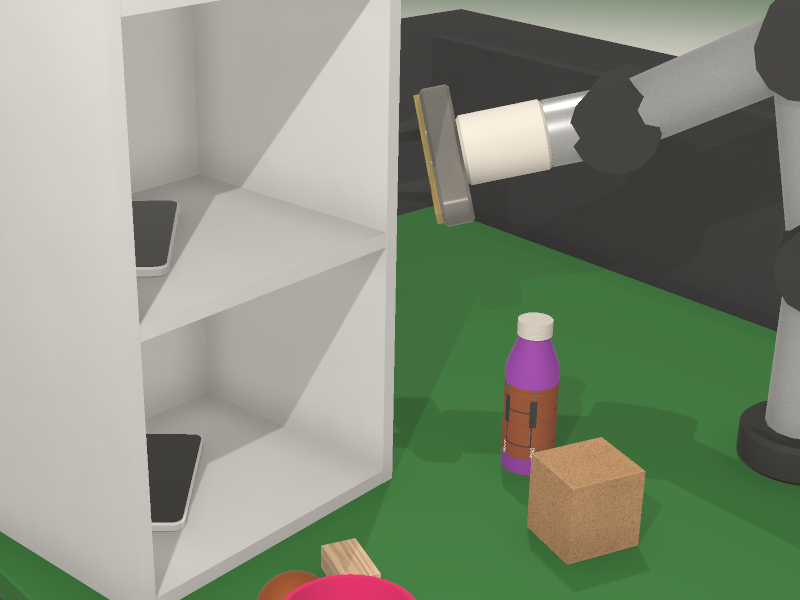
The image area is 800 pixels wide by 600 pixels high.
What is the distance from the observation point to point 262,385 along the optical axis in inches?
48.20

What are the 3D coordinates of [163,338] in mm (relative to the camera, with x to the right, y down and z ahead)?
(-213, 35, 1218)

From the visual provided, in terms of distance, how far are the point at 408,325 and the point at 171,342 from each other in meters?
0.321

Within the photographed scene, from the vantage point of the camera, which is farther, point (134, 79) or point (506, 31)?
point (506, 31)

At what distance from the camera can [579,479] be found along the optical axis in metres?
1.032

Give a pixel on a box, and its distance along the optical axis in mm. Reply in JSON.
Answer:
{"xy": [585, 500], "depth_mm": 1029}

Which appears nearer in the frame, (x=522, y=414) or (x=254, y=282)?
(x=254, y=282)

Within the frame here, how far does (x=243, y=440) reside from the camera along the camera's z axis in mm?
1195

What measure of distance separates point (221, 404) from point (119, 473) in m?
0.324

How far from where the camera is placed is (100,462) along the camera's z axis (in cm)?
94.8

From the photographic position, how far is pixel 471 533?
1.086 m

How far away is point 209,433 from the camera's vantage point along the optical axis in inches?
47.48

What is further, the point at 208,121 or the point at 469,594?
the point at 208,121

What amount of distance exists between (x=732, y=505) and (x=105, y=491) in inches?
20.44

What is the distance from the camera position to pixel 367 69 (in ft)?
3.384

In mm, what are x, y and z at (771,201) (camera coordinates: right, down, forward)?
(393, -104, 1432)

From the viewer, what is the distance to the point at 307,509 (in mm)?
1091

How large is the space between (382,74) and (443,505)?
359 millimetres
